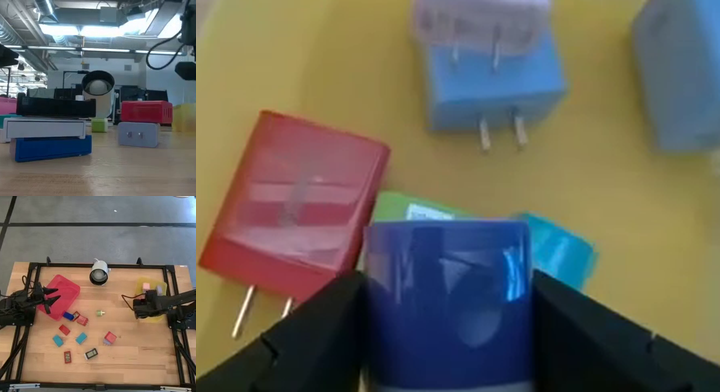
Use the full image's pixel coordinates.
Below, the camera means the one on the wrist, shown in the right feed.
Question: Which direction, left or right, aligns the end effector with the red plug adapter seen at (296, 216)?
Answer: Left.

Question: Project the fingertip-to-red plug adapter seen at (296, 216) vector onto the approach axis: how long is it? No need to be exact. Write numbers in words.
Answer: Five centimetres.

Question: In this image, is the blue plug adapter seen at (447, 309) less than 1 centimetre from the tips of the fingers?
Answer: No.

